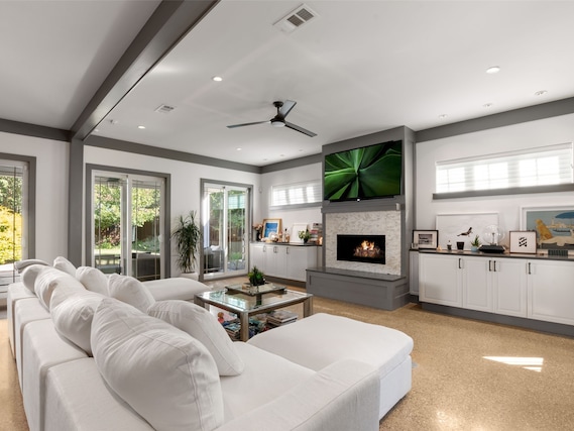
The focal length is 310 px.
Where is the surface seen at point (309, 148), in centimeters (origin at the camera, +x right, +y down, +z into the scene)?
(44, -131, 617)

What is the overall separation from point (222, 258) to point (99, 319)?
19.3 ft

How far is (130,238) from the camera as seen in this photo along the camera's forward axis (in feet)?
18.7

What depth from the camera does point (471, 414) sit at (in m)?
2.03

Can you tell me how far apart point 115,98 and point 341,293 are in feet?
13.2

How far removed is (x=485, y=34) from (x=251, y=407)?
310cm

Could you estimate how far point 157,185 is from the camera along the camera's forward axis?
241 inches

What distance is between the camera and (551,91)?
357 cm

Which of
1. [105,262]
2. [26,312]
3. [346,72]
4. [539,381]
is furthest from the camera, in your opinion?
[105,262]

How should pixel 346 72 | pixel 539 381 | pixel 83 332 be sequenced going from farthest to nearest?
pixel 346 72, pixel 539 381, pixel 83 332

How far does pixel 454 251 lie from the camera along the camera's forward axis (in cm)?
431

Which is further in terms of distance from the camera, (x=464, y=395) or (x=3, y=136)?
(x=3, y=136)

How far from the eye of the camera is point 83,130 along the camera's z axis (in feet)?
14.7

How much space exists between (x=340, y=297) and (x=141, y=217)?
3867 mm

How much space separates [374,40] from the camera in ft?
8.52

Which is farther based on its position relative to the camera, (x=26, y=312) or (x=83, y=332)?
(x=26, y=312)

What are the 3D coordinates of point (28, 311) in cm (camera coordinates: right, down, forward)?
(-169, 63, 207)

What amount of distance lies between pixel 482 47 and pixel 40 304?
4.06 meters

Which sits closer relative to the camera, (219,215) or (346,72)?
(346,72)

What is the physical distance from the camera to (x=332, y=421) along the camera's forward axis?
42.4 inches

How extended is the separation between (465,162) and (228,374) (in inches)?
178

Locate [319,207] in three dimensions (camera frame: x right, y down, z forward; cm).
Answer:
(68, -17, 656)

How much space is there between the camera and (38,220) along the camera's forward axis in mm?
4755
